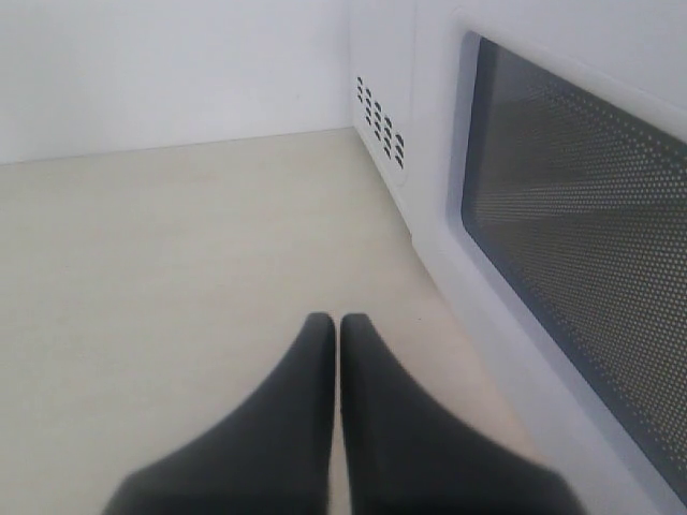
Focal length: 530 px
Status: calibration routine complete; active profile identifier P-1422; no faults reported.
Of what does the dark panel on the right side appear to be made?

A fine mesh or perforated sheet, possibly metal

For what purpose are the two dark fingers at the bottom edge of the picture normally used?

Gripping and holding objects

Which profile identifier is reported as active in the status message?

P-1422

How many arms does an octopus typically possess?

An octopus typically possesses eight arms.

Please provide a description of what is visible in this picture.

The picture shows two dark gripper fingers over an empty pale surface, with a white wall behind it and a white structure with slotted openings and a dark, finely patterned panel on the right.

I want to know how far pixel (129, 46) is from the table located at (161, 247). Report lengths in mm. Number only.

255

